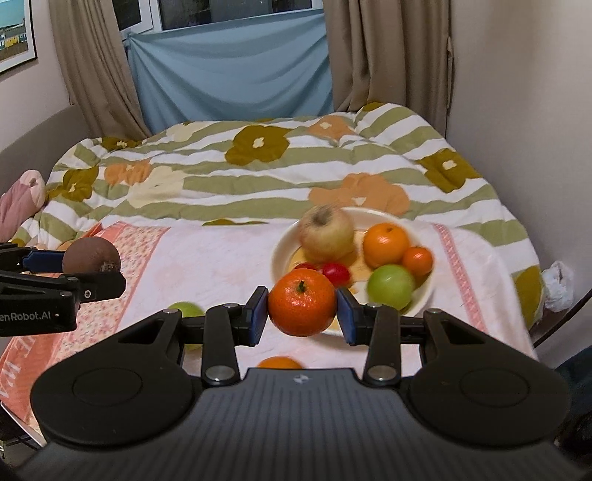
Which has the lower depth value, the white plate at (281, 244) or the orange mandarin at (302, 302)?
The orange mandarin.
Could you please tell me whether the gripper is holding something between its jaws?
Yes, it is.
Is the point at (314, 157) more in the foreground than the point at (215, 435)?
No.
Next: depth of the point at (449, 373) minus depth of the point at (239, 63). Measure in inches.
-48.6 inches.
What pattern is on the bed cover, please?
Stripes and flowers
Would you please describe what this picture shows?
A black gripper holds an orange fruit in front of a plate of assorted fruit on a light cloth, with a bed and a curtained window behind.
